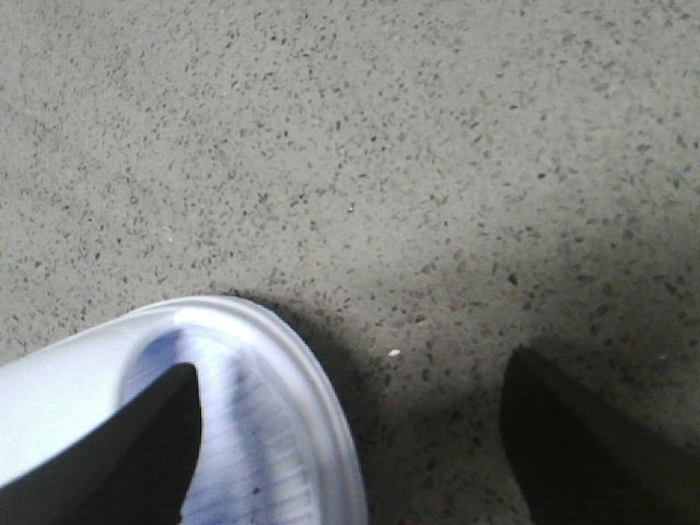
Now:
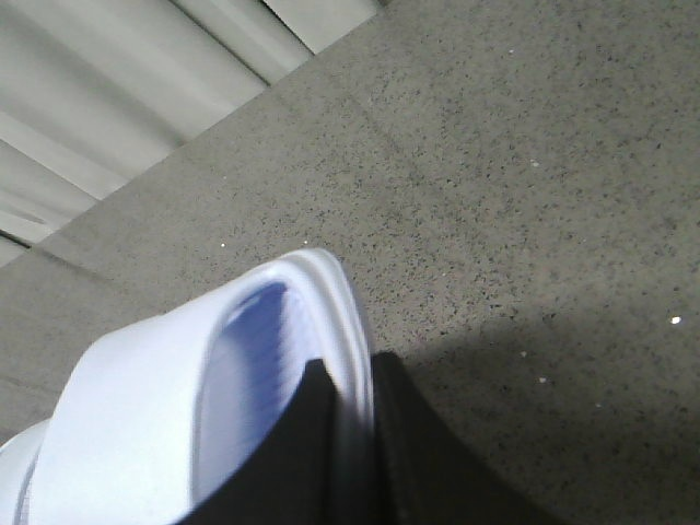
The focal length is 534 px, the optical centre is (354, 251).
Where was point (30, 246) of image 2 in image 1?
out of view
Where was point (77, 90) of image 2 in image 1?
out of view
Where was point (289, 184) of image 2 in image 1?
out of view
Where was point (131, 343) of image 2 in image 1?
moved
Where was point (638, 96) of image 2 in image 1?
[316, 110]
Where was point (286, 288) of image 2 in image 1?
moved
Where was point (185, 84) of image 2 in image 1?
out of view
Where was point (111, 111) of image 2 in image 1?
out of view
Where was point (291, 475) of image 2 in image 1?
on the gripper
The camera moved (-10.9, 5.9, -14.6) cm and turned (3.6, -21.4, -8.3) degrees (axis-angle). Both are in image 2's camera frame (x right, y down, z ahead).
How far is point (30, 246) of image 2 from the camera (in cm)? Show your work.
Same point in image 1: out of view, so can't triangulate
Depth by eye ≈ 97.9 cm
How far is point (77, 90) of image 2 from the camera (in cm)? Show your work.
Same point in image 1: out of view, so can't triangulate
Depth by eye ≈ 68.1 cm
